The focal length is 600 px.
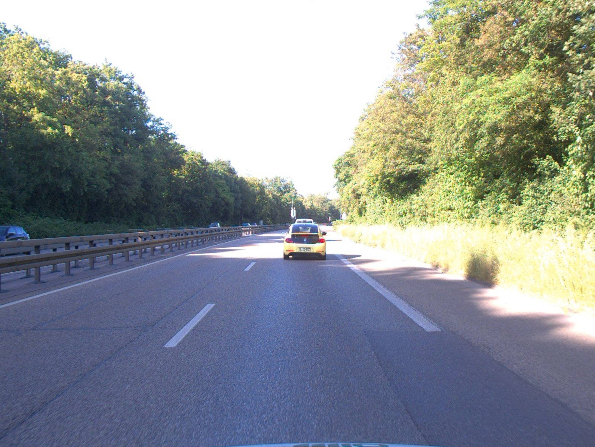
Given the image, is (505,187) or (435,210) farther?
(435,210)

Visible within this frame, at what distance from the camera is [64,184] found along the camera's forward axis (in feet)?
173

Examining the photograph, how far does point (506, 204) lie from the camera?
25.5 metres

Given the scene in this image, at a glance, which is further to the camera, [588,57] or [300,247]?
[300,247]

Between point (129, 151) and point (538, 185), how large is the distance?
61640 millimetres

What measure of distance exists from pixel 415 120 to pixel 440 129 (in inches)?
343

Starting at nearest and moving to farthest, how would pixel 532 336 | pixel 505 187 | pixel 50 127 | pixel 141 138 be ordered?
pixel 532 336
pixel 505 187
pixel 50 127
pixel 141 138

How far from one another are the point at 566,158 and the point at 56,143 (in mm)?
43056

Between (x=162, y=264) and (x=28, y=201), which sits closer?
(x=162, y=264)

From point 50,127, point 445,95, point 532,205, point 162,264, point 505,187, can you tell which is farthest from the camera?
point 50,127

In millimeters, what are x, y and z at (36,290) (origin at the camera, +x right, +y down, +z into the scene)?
(-5501, 1352, 12785)

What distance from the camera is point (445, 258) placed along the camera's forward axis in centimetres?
2042

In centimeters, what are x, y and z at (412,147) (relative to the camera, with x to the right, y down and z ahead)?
(783, -492, 4076)

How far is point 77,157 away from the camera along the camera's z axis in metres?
56.1

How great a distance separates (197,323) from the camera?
353 inches

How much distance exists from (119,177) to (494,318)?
214 feet

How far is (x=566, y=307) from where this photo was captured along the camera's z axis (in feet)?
36.6

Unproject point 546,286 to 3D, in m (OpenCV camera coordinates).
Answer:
(5.13, 1.23, 12.28)

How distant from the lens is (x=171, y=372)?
611 centimetres

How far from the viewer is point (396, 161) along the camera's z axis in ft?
129

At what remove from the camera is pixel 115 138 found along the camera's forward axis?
7407 cm

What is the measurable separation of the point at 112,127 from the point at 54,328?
6444 centimetres

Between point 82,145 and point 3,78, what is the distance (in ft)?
31.8
